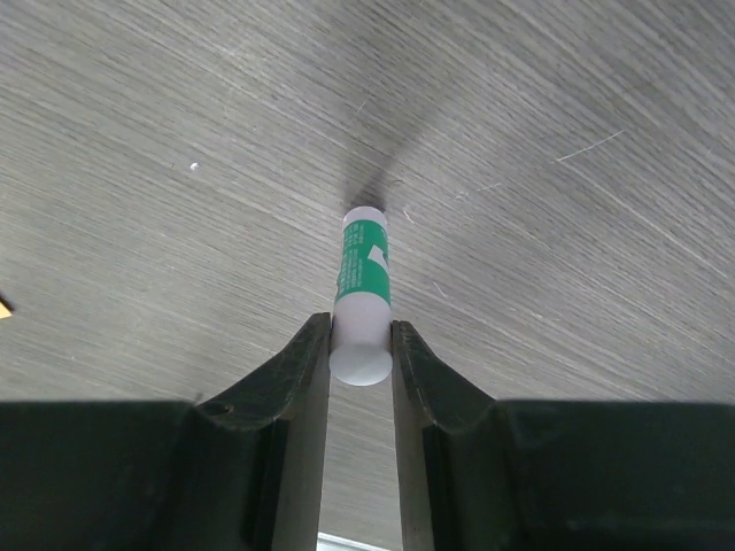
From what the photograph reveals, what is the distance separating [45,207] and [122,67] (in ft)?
0.26

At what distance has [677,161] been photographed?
19.1 cm

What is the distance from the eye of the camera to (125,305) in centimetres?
23.9

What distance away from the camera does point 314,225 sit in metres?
0.21

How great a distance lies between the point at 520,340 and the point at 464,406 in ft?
0.64

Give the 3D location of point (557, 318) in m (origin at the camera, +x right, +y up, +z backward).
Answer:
(0.104, -0.024, -0.248)

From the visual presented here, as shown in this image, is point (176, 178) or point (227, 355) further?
point (227, 355)

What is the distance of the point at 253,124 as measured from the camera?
0.592ft

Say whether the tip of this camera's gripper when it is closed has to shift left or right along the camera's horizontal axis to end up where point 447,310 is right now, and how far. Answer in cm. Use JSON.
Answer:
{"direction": "right", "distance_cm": 4.5}

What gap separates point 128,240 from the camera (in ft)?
0.70

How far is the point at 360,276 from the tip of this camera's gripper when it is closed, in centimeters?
1.8

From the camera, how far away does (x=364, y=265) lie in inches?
6.21

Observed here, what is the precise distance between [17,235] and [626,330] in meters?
0.32

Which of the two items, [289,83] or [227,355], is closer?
[289,83]

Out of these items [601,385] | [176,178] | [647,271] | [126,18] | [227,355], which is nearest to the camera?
[126,18]

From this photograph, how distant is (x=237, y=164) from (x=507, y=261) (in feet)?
0.44

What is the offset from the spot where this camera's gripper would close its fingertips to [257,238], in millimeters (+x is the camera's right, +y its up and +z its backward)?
(-50, 36, -64)

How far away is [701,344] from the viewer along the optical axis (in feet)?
0.86

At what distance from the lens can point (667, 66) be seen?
16.8 centimetres

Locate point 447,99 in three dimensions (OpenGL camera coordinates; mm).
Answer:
(30, 69, -175)

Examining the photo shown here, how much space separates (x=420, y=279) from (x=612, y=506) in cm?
20.1

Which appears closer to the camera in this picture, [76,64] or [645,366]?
[76,64]

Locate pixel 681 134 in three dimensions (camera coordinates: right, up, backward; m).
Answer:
(0.129, 0.058, -0.184)

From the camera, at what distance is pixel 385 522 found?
401 mm

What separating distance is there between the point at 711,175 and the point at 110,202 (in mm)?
267

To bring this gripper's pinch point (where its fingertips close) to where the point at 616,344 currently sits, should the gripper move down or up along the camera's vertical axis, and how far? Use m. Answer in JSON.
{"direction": "down", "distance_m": 0.023}

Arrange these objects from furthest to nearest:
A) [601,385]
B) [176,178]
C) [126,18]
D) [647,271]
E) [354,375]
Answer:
[601,385] > [647,271] > [176,178] > [126,18] > [354,375]
